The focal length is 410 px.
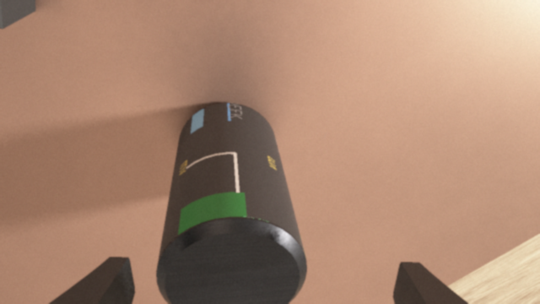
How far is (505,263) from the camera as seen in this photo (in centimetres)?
136.3

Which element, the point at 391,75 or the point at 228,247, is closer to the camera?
the point at 228,247

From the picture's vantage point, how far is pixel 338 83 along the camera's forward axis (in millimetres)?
265

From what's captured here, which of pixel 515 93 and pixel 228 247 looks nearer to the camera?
pixel 228 247

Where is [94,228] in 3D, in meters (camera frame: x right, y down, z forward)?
(-0.131, 0.057, 0.303)

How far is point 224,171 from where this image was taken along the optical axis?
19.1 cm

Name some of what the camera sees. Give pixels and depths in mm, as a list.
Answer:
- can [229,215]: 163 mm

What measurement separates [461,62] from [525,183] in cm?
13.2

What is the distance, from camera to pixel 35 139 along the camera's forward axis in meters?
0.262

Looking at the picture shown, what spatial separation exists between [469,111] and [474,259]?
0.513ft

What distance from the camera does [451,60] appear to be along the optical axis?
0.266m

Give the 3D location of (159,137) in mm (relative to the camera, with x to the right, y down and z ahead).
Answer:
(-73, -10, 271)

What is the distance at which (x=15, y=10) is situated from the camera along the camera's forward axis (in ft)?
0.652

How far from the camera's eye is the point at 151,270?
33.1 centimetres

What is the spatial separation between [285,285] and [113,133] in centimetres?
15.7

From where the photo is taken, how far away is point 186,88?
10.06 inches

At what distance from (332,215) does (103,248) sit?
0.181 m

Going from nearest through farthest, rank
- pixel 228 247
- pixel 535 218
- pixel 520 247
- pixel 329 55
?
1. pixel 228 247
2. pixel 329 55
3. pixel 535 218
4. pixel 520 247
